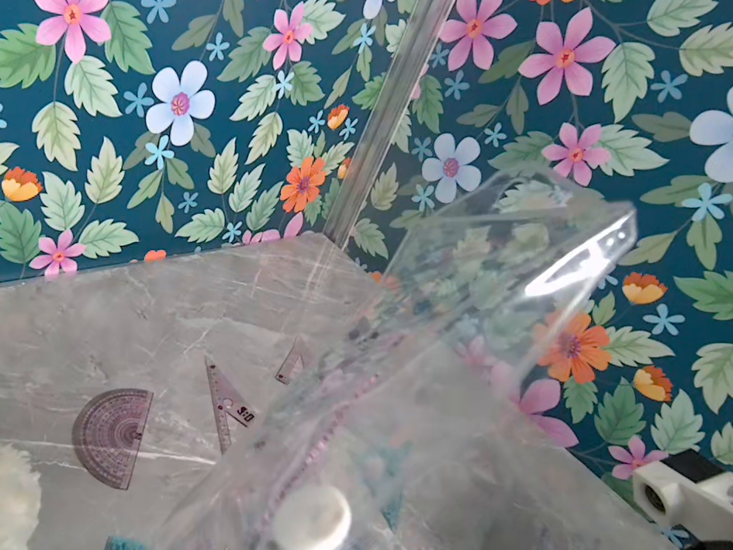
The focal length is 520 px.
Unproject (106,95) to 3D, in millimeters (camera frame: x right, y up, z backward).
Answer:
(-260, 170, -479)

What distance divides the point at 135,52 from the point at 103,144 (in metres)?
0.094

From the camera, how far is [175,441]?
43.1 centimetres

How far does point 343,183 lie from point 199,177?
0.931 ft

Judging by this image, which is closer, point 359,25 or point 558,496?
point 558,496

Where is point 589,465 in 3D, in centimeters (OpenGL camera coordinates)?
(27.7, -23.3, -75.9)

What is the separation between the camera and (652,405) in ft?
2.313

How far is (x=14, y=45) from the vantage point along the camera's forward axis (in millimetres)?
393

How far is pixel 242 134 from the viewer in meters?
0.644

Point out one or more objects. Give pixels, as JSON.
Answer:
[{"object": "clear pouch", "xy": [451, 382]}]

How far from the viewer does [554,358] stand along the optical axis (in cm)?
76.3

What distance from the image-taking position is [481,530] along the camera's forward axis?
0.521 meters

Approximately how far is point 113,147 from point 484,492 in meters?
0.511

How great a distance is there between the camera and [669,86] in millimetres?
648

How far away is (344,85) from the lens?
735mm

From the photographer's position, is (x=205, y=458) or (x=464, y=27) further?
(x=464, y=27)

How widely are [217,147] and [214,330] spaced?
21.6 cm

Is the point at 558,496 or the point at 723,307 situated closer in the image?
the point at 558,496
